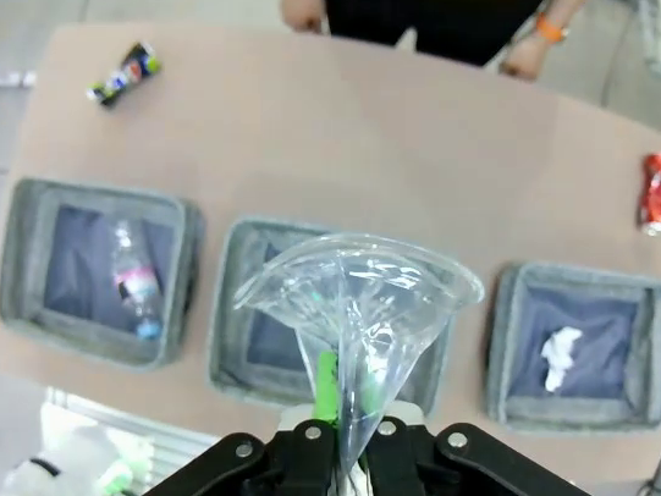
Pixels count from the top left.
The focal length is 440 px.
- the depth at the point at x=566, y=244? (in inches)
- I'd estimate 23.5 in.
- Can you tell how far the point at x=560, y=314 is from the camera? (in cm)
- Looks like 58.0 cm.
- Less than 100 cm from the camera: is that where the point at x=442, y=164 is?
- yes
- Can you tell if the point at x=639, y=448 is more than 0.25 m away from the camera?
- yes
